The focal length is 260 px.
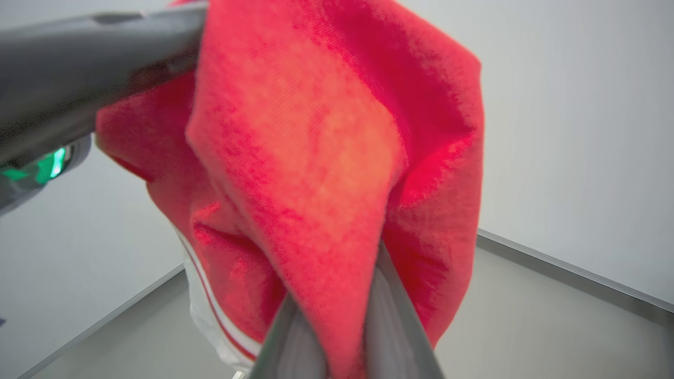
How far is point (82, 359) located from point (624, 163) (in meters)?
1.070

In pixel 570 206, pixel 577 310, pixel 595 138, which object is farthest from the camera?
pixel 577 310

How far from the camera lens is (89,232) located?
43.9cm

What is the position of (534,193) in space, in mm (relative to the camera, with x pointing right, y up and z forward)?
(391, -12, 507)

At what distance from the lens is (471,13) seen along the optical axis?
1.416 feet

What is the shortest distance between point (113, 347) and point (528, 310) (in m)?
0.888

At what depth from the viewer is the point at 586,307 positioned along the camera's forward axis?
0.539 m

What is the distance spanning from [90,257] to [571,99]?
0.872m

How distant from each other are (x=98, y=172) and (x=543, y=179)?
2.618 feet

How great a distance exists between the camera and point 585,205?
46.0 cm

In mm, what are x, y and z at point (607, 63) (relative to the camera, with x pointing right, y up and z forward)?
(395, 183, 357)

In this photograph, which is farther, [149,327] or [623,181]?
[149,327]

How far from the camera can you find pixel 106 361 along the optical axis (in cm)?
49.7

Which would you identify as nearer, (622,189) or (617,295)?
(622,189)

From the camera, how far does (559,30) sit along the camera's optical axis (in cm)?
37.4

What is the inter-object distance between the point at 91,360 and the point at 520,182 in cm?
94.6

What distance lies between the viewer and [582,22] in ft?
1.160

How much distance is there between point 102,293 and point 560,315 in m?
0.939

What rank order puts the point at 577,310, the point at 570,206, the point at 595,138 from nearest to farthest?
the point at 595,138 < the point at 570,206 < the point at 577,310

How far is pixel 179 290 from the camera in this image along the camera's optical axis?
0.628 meters

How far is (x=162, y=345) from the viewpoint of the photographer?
0.522 m

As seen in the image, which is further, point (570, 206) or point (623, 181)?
point (570, 206)

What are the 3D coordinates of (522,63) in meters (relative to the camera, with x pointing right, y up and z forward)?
(0.309, 0.208, 0.423)
